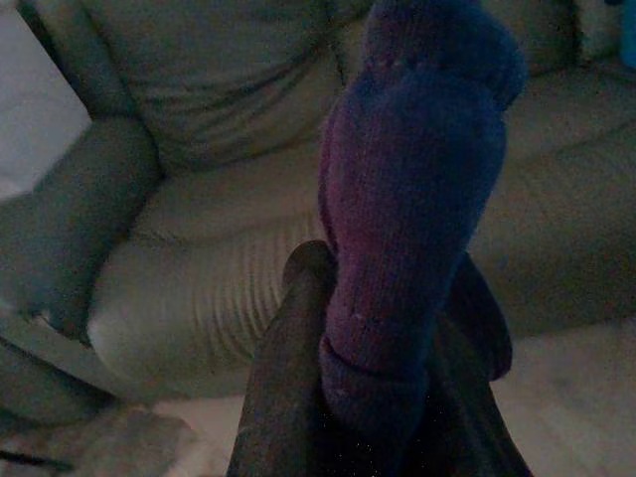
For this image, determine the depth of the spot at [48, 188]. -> I'd estimate 74.8 centimetres.
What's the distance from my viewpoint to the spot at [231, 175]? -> Somewhere near 89.5 centimetres.
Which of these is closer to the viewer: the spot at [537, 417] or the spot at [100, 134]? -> The spot at [537, 417] is nearer.
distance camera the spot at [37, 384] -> It's roughly 79.8 centimetres from the lens.
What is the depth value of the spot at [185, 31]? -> It's 84.8 centimetres away.
